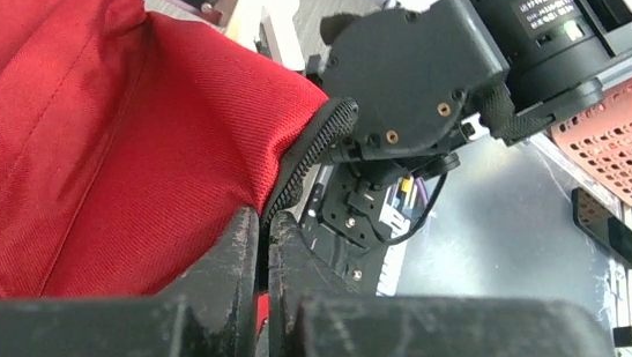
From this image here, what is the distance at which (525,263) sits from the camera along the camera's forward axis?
0.698 m

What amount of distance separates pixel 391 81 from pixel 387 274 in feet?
1.272

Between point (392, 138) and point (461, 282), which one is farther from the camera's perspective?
point (461, 282)

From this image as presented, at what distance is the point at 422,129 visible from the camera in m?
0.193

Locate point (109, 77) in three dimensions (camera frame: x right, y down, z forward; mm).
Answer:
(-117, -57, 270)

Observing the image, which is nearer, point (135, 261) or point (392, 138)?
point (135, 261)

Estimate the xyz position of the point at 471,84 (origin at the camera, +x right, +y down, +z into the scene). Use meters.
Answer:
(0.057, -0.035, 0.188)

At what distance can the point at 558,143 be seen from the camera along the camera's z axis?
86.1cm

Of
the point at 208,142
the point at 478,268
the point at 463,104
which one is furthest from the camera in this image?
the point at 478,268

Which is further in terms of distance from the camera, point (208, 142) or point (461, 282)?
point (461, 282)

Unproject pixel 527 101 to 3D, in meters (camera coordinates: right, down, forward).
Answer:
(0.104, -0.038, 0.255)

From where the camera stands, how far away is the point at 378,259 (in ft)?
1.813

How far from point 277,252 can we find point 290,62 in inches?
19.06

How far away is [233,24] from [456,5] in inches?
4.36

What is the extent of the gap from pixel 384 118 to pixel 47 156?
16.9 cm

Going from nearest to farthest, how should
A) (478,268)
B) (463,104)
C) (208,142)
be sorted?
1. (208,142)
2. (463,104)
3. (478,268)

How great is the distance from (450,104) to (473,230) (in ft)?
1.654

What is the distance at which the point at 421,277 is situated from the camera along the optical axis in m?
0.581

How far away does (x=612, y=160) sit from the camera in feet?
2.758

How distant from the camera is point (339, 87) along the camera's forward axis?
7.93 inches

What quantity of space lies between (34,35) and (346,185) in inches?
14.33

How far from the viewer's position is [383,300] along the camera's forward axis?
3.5 centimetres

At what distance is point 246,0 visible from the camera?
244mm
